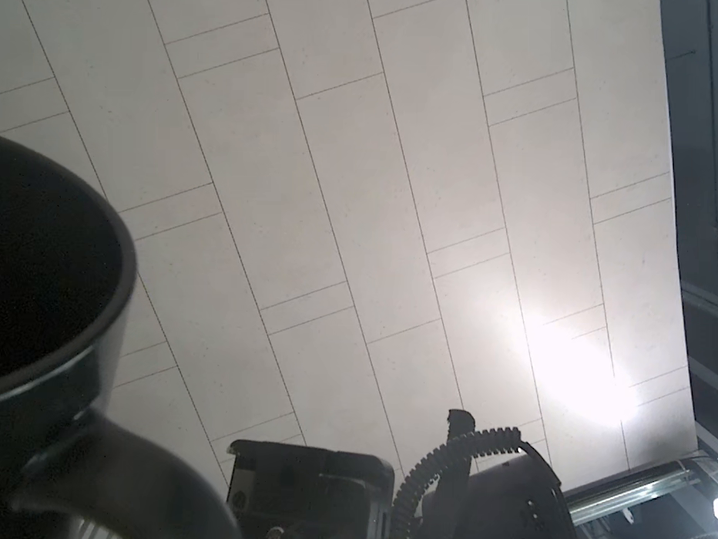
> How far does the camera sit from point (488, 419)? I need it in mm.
around 807 mm
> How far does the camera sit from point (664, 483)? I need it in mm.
around 846 mm
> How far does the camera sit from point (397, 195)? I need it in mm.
around 691 mm
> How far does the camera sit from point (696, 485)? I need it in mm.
around 833 mm
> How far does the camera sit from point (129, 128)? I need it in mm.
around 635 mm
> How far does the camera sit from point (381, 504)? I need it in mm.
around 178 mm
